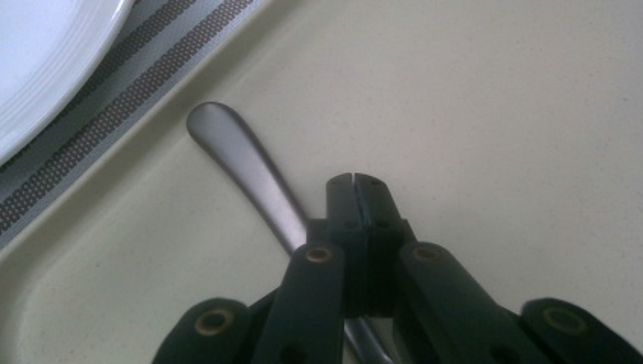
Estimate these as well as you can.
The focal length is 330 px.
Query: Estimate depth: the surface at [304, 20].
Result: 138 millimetres
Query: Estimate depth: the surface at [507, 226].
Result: 111 millimetres
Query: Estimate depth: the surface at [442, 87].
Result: 128 millimetres
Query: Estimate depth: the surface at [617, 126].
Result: 120 millimetres
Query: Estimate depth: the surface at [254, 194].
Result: 115 millimetres
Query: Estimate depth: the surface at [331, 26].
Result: 138 millimetres
